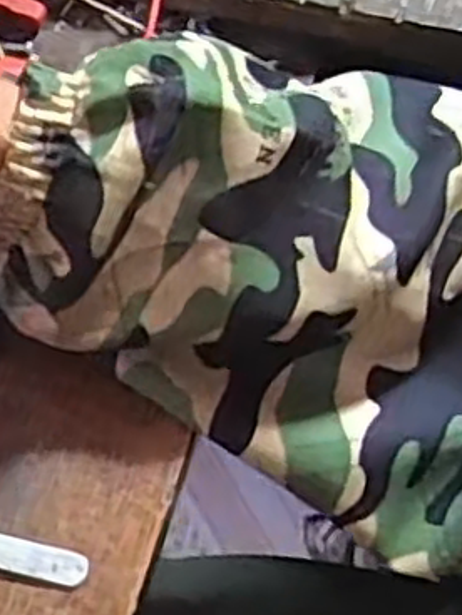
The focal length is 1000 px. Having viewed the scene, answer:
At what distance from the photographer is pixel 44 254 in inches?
12.35

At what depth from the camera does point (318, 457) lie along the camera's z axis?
14.70 inches

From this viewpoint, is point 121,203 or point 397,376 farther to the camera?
point 397,376

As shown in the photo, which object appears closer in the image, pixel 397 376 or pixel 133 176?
pixel 133 176

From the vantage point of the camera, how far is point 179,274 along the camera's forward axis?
329 millimetres

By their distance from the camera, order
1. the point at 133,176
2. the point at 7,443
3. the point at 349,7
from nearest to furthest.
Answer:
the point at 133,176 < the point at 7,443 < the point at 349,7

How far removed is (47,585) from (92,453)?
4.7cm

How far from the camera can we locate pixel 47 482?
36.0cm

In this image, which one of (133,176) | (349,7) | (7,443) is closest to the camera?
(133,176)

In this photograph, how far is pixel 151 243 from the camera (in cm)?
32.7

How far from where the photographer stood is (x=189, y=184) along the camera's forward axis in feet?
1.054

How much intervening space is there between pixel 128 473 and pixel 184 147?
0.121 m

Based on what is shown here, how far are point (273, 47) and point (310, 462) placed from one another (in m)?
0.192

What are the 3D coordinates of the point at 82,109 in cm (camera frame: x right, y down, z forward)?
(-4.5, -6.0, 29.9)

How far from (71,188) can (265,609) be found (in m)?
0.395

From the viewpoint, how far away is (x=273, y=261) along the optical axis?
0.337m

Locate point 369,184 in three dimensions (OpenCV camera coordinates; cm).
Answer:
(4.8, -4.4, 35.9)

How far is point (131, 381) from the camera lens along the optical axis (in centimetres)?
36.9

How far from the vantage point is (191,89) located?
305 millimetres

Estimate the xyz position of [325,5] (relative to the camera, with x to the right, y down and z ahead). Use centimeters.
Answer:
(4.2, -13.2, 43.2)

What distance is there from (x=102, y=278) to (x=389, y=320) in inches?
4.16

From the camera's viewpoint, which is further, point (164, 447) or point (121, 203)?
point (164, 447)

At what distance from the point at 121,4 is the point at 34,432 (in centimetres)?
21.1
